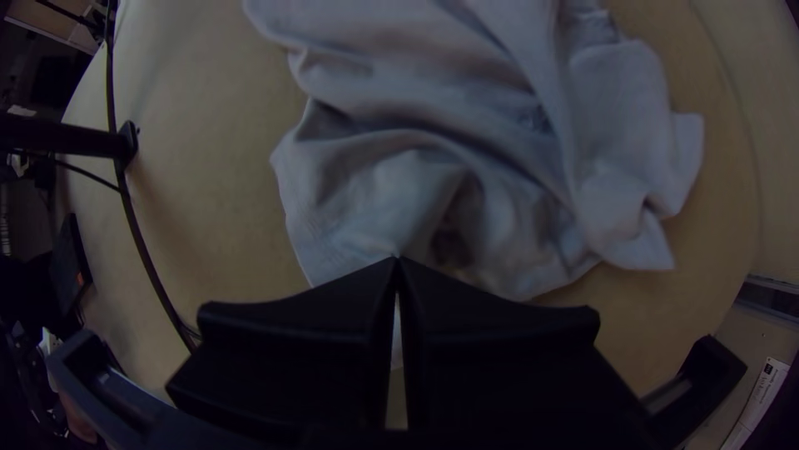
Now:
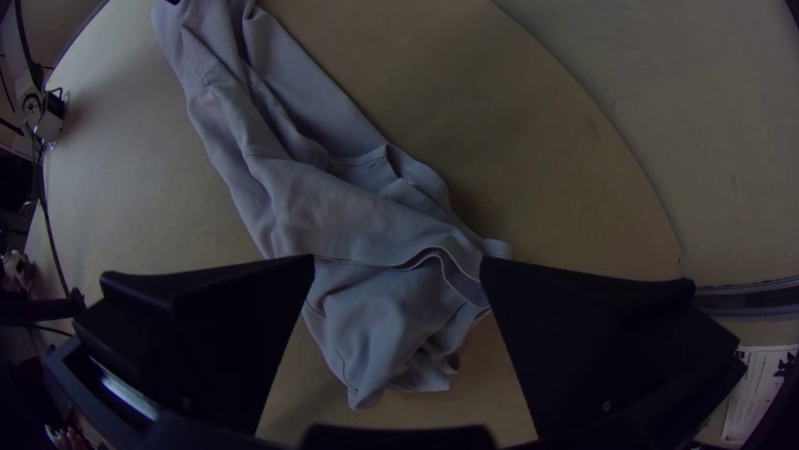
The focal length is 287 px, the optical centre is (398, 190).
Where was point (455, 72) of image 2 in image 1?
out of view
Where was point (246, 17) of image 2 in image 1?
out of view
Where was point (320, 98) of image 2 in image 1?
out of view
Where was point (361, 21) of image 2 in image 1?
out of view
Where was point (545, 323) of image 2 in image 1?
on the gripper
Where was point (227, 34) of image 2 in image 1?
out of view
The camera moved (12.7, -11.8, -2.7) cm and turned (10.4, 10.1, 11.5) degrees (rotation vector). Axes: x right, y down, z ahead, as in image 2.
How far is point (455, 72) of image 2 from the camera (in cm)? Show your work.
In image 1: out of view, so can't triangulate
Depth ≈ 28.5 cm
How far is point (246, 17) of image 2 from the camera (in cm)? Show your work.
In image 1: out of view, so can't triangulate
Depth ≈ 25.6 cm
